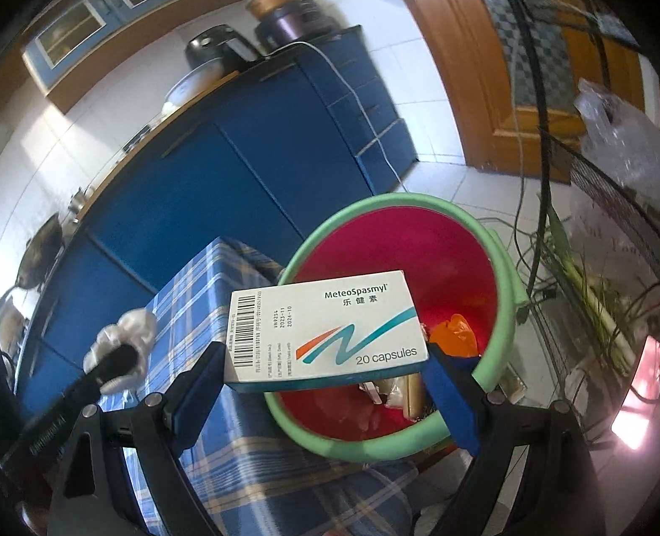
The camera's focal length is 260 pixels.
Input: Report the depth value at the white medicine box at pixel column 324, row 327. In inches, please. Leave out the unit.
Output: 4.3
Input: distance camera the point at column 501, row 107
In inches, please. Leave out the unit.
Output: 26.0
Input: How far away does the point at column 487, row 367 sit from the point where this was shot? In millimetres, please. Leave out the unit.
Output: 119
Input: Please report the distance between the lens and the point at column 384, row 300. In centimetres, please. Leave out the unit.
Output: 11.7
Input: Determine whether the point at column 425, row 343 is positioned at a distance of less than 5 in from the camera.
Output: Yes.
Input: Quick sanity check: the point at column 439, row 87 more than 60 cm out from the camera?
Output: Yes.
